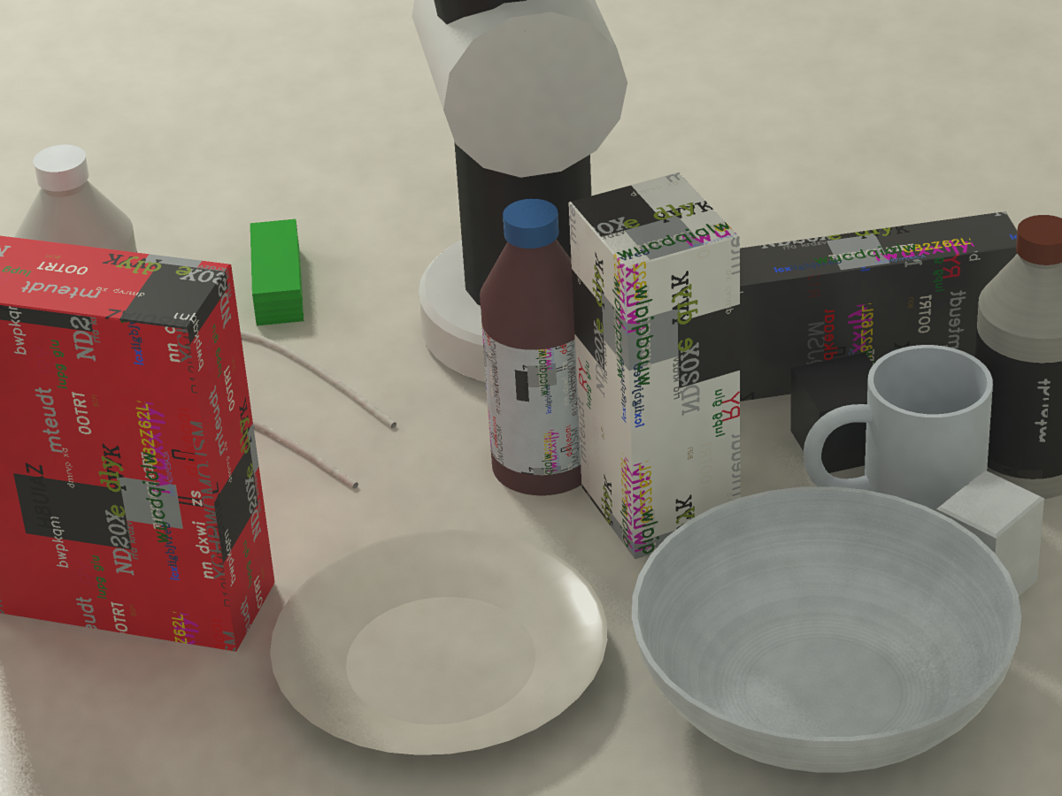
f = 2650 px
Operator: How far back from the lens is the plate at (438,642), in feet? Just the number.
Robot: 4.7
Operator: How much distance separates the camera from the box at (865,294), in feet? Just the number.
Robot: 5.1
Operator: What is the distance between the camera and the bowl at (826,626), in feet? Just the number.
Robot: 4.6
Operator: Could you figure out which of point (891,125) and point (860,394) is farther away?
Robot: point (891,125)
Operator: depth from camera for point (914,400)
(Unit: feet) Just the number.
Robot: 4.9
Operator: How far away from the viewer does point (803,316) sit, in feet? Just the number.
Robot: 5.1
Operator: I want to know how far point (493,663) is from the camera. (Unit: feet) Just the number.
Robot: 4.6
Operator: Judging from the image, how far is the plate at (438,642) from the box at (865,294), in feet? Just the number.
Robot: 1.1
